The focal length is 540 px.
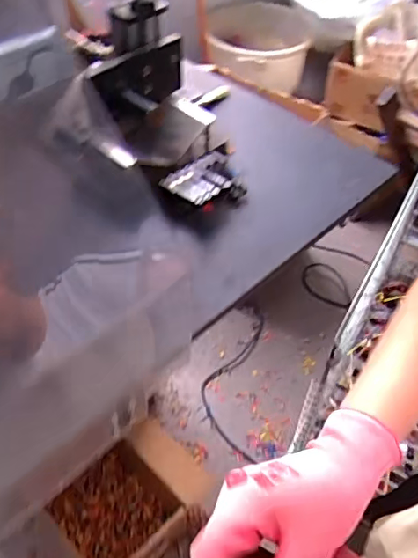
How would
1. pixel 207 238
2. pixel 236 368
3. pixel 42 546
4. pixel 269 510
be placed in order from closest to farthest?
pixel 269 510 < pixel 207 238 < pixel 42 546 < pixel 236 368

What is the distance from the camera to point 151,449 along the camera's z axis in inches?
47.93

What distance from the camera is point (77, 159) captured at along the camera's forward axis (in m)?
0.861

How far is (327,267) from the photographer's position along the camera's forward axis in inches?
63.73

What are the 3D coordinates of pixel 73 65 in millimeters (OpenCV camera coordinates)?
(-228, -359, 924)

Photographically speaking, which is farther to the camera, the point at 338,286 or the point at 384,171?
the point at 338,286

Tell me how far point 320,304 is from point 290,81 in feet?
2.424

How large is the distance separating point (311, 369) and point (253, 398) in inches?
7.44

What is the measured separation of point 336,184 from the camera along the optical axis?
0.842 m

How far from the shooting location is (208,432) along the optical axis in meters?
1.377

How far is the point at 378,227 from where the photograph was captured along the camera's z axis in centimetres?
162.2

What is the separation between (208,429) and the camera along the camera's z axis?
1.389 meters

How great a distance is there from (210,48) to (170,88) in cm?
79.7

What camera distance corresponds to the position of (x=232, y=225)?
77.6cm

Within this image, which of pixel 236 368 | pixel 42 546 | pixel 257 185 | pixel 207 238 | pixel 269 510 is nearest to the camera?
pixel 269 510

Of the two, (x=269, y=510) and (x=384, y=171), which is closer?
(x=269, y=510)

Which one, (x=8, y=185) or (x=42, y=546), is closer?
(x=8, y=185)

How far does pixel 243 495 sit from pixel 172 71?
30.50 inches

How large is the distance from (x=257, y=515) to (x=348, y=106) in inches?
65.26

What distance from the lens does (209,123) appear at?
0.849 meters

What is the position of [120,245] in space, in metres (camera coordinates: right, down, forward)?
(-0.129, -0.048, 0.793)

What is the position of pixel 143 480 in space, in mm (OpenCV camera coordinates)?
(-153, 472, 1267)

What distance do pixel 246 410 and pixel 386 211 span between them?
0.670m
